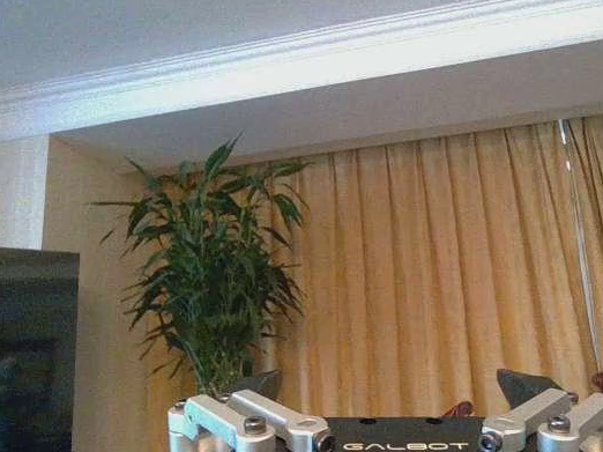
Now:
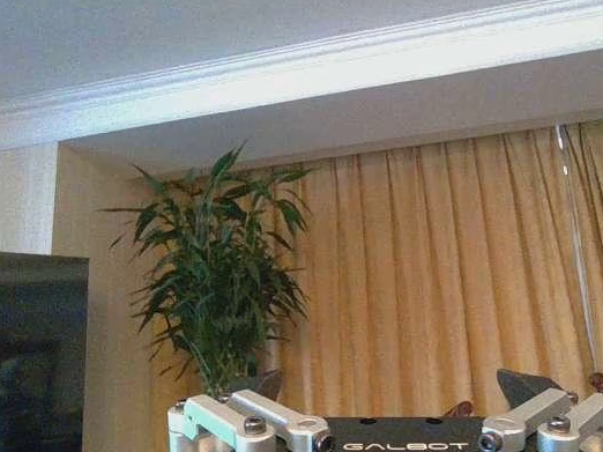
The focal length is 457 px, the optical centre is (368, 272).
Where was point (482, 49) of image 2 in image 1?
[484, 39]
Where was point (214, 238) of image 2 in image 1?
[208, 233]
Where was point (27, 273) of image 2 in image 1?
[15, 268]
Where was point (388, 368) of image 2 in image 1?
[387, 366]
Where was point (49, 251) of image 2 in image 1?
[39, 246]
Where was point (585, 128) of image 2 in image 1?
[588, 123]
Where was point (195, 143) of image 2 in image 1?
[190, 137]
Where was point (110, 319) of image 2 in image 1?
[103, 316]
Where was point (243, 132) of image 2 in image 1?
[238, 125]
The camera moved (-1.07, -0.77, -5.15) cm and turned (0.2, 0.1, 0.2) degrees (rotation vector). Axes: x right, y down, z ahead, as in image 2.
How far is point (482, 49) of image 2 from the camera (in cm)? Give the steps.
In image 1: (484, 39)
Lens distortion: small
With the camera's turn undone = (484, 39) rotated by (-0.2, -0.1, -0.2) degrees = (482, 41)
Parallax in y = 41 - 49 = -8 px, too small to triangulate
Depth ≈ 191.7 cm
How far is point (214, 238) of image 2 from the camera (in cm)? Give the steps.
In image 1: (208, 233)
Lens distortion: small
With the camera's turn undone = (208, 233) rotated by (-0.2, -0.1, -0.2) degrees = (207, 235)
Parallax in x = 207 - 214 = -7 px, too small to triangulate
Depth ≈ 206.9 cm
